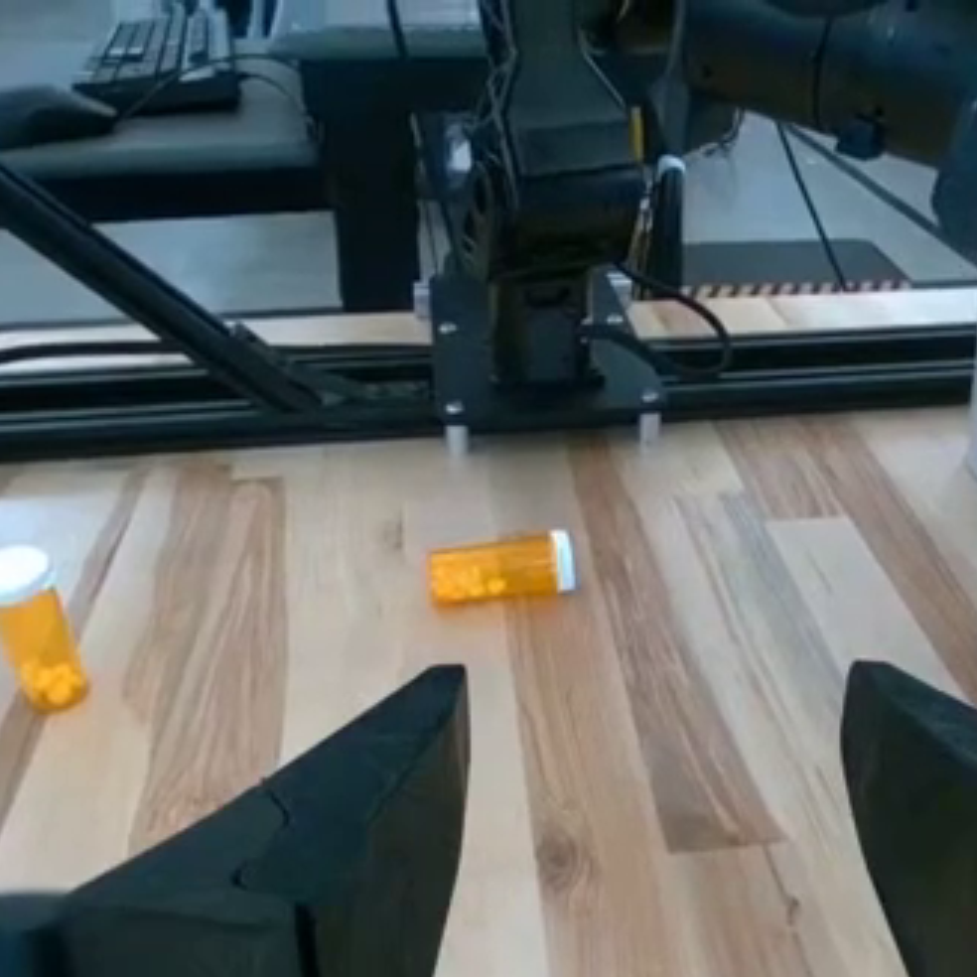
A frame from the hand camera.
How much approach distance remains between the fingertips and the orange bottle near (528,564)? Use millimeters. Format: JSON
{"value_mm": 292}

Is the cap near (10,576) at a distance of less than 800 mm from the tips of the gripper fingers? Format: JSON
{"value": true}

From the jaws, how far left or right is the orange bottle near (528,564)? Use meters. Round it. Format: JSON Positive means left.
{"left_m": 0.03}

